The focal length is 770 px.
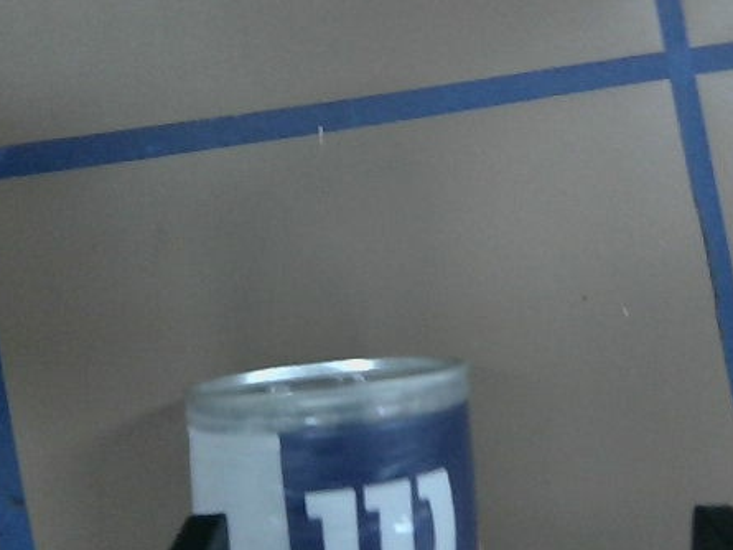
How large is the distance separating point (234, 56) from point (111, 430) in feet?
0.40

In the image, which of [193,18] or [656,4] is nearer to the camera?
[193,18]

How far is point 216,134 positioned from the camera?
0.24 m

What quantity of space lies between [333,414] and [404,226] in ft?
0.30

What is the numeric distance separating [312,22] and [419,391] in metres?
0.13

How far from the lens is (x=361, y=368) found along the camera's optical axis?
0.793 ft

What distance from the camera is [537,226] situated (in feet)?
0.84

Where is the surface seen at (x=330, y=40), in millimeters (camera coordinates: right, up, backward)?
(-12, 76, -248)

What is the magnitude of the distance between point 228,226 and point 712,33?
0.18 metres

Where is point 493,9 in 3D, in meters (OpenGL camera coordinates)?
(0.043, 0.090, -0.255)

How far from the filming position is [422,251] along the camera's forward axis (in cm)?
24.9

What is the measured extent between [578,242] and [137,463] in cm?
15.8

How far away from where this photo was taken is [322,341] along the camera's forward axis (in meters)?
0.24

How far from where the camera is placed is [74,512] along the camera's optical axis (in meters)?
0.23

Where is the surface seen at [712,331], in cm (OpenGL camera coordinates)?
(12.0, -2.0, -26.2)

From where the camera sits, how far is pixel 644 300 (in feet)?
0.85

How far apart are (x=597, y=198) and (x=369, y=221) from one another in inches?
3.11

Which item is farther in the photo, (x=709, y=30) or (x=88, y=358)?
(x=709, y=30)

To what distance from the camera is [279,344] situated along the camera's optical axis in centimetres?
24.2

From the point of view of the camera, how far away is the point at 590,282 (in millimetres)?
257
